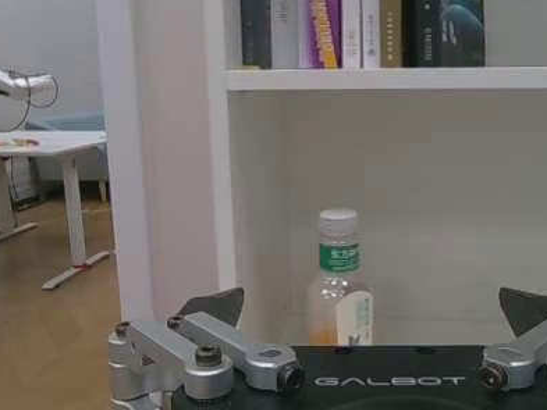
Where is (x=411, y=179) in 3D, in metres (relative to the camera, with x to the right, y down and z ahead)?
(0.186, -0.034, 0.721)

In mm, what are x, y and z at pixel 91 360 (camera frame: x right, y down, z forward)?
(-719, 619, 2333)

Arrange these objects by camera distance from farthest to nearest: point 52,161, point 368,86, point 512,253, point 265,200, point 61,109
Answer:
point 61,109 → point 52,161 → point 512,253 → point 265,200 → point 368,86

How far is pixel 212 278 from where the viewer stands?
82.7 centimetres

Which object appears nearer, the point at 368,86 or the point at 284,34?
the point at 368,86

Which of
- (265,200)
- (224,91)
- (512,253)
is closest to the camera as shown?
(224,91)

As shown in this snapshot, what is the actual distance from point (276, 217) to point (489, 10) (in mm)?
374

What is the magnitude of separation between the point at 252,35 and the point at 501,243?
1.411ft

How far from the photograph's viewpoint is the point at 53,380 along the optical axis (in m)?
2.202

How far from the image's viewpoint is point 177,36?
2.496 ft

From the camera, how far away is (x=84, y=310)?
2826 millimetres

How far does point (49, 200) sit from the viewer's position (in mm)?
5369

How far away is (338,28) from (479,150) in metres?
0.280

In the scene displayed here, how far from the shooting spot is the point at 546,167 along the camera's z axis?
674 mm

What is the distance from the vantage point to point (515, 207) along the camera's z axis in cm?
69.6

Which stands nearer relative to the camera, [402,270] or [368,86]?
[368,86]

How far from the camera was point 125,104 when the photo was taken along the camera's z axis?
2.607 feet

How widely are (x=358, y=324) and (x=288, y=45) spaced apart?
29.2 cm

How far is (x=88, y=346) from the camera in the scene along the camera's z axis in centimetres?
244.4

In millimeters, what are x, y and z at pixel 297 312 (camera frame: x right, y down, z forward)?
(36, 155, 807)

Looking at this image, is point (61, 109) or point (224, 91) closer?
point (224, 91)

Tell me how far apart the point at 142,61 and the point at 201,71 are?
87 mm

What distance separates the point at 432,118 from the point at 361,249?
20.5 centimetres
